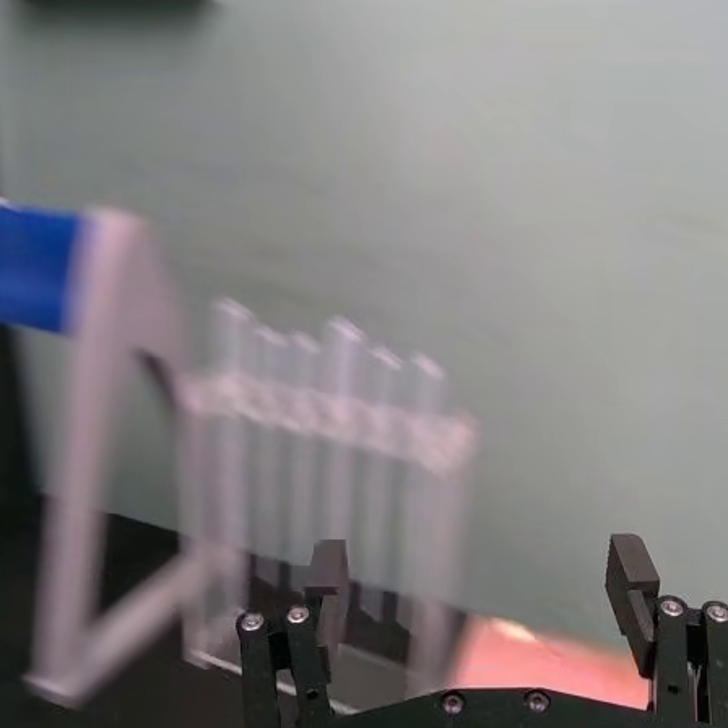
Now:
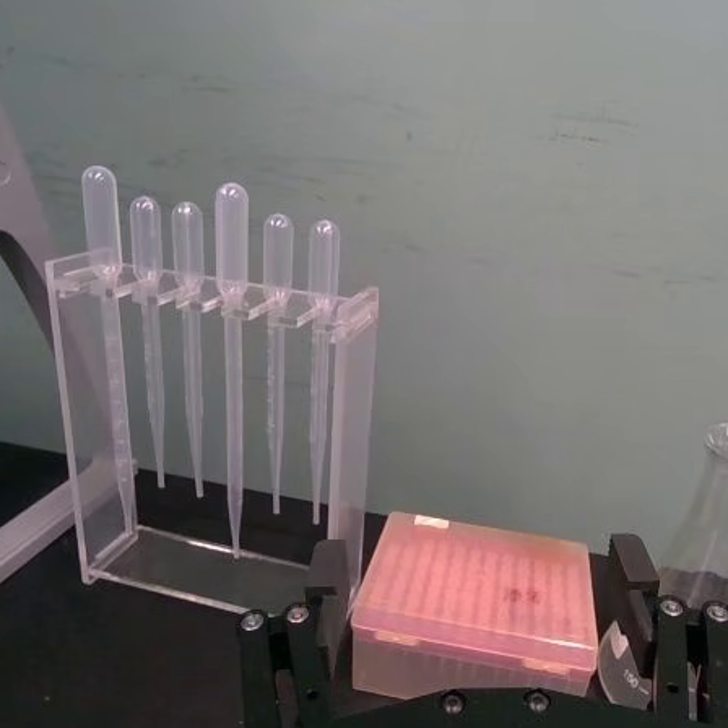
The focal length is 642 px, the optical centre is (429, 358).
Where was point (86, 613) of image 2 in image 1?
[197, 695]
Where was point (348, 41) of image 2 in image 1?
[443, 153]
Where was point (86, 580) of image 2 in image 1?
[192, 661]
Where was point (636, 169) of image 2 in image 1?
[720, 270]
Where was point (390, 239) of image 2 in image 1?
[477, 332]
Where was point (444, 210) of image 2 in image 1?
[529, 306]
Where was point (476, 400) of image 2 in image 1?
[558, 488]
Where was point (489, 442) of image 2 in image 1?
[571, 530]
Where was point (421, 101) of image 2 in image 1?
[509, 206]
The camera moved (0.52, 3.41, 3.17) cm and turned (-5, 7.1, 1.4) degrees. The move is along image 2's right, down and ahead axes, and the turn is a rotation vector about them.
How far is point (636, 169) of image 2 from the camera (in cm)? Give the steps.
Match in image 1: (720, 270)
Lens distortion: small
Corrected for the turn = (720, 270) rotated by (5, -7.1, -1.4) degrees = (630, 212)
Shift in y = 212 - 169 = 43 px
Pixels from centre = 212 - 358 = -146 px
Depth = (focal length × move down - pixels from centre × move ahead) / shift = (642 × 3.41 - (-146) × 3.17) / 43 = (2189.22 - (-462.82)) / 43 = 2652.04 / 43 = 61.7 cm
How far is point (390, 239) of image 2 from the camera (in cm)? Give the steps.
Match in image 1: (477, 332)
Lens distortion: small
Corrected for the turn = (477, 332) rotated by (5, -7.1, -1.4) degrees = (396, 275)
Shift in y = 275 - 239 = 36 px
Pixels from centre = 275 - 358 = -83 px
Depth = (focal length × move down - pixels from centre × move ahead) / shift = (642 × 3.41 - (-83) × 3.17) / 36 = (2189.22 - (-263.11)) / 36 = 2452.33 / 36 = 68.1 cm
